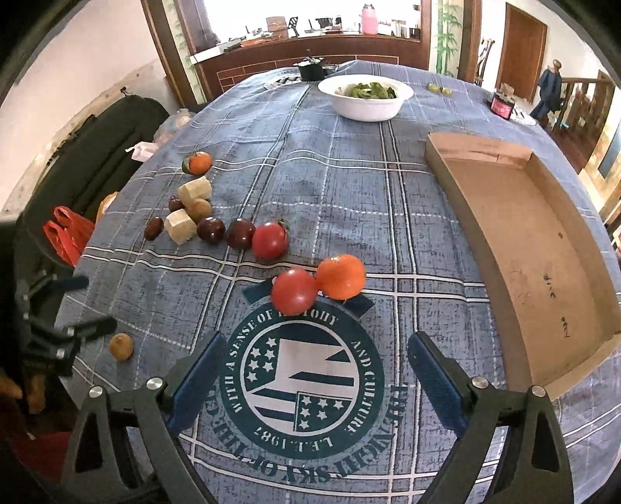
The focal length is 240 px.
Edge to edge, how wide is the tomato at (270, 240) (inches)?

I'd estimate 1.3 inches.

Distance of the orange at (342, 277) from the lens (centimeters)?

About 16.2 centimeters from the camera.

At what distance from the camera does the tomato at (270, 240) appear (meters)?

The camera is 0.190 meters from the tomato at (270, 240).

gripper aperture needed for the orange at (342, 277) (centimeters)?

Around 3.6 centimeters across.

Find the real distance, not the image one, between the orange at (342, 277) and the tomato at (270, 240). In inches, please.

Estimated: 2.7 inches.

